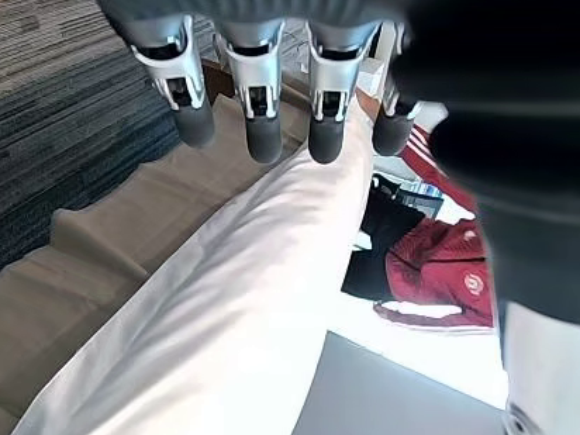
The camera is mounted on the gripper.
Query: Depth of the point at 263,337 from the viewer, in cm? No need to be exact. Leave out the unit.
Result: 56
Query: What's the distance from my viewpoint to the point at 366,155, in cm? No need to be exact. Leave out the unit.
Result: 93
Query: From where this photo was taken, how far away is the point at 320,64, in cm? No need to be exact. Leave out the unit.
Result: 13
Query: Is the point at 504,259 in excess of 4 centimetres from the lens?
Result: Yes
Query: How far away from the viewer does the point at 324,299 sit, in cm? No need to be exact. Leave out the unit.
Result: 70
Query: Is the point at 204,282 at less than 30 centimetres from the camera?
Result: No
